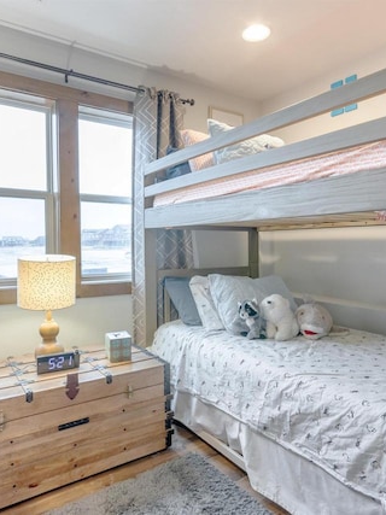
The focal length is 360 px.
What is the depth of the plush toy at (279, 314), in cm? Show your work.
Edges: (274, 293), (285, 340)
Actual size ≈ 27.0 cm
Size in pixels = √((285 - 274)² + (340 - 293)²) = 48 px
Distance = focal length × actual size / size in pixels = 360 × 27.0 / 48 = 202.5 cm
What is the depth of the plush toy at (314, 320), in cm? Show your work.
Edges: (296, 320), (332, 320)
Actual size ≈ 20.3 cm
Size in pixels = 332 - 296 = 36 px
Distance = focal length × actual size / size in pixels = 360 × 20.3 / 36 = 203.0 cm
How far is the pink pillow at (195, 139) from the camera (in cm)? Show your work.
Edges: (186, 129), (196, 171)
Actual size ≈ 26.6 cm
Size in pixels = √((196 - 186)² + (171 - 129)²) = 43 px
Distance = focal length × actual size / size in pixels = 360 × 26.6 / 43 = 222.7 cm
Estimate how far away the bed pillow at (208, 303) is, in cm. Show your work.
Edges: (196, 275), (214, 331)
Actual size ≈ 37.0 cm
Size in pixels = √((214 - 196)² + (331 - 275)²) = 59 px
Distance = focal length × actual size / size in pixels = 360 × 37.0 / 59 = 225.8 cm
